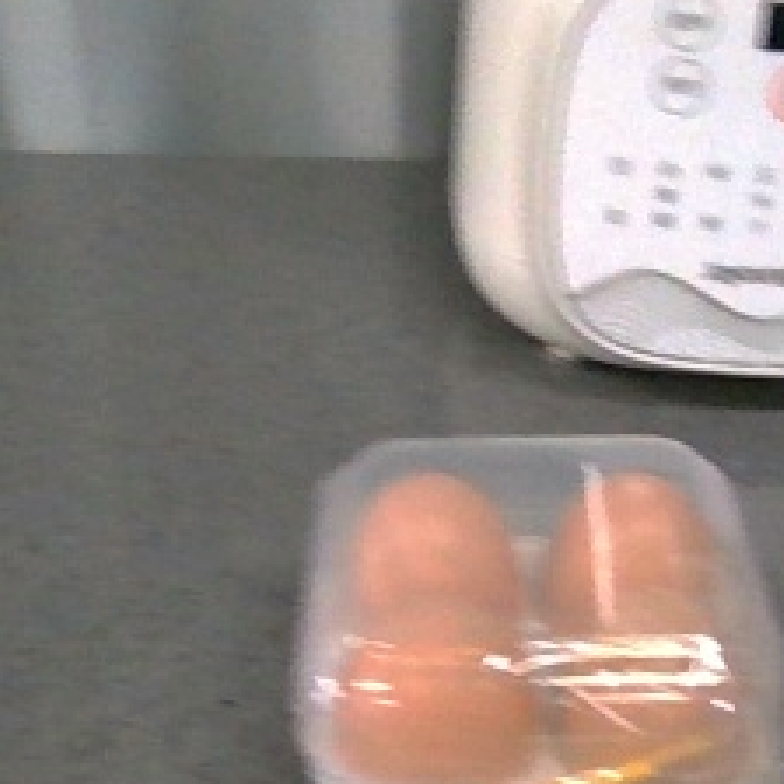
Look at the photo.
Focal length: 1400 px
> Is the breadth of the egg located at (435, 547) smaller than 50 mm? (Y/N)
Y.
> How far from the camera would you say the egg located at (435, 547) is?
311 mm.
